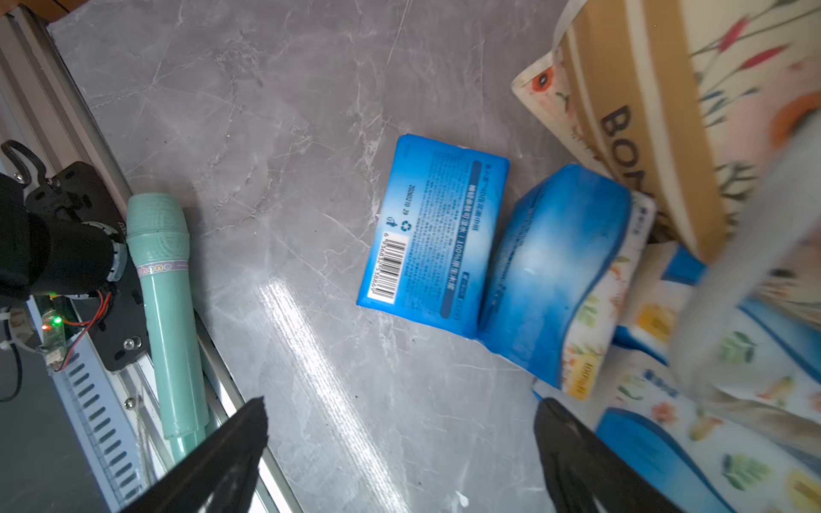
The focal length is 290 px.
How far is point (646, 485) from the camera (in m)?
0.06
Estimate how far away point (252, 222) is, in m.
0.29
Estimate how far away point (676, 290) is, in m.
0.18
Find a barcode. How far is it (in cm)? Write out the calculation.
Location: (383, 289)
Endpoints: (380, 300), (397, 234)
Size in the image = √((397 - 380)² + (300 - 234)²) = 68 px
Actual size ≈ 4.6 cm
Distance from the camera = focal length × actual size / size in the image = 290 × 4.6 / 68 = 19.6 cm
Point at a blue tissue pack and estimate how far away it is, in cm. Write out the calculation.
Location: (423, 282)
Endpoints: (415, 321), (459, 147)
Size in the image = √((459 - 415)² + (321 - 147)²) = 179 px
Actual size ≈ 12.6 cm
Distance from the camera = focal length × actual size / size in the image = 290 × 12.6 / 179 = 20.4 cm
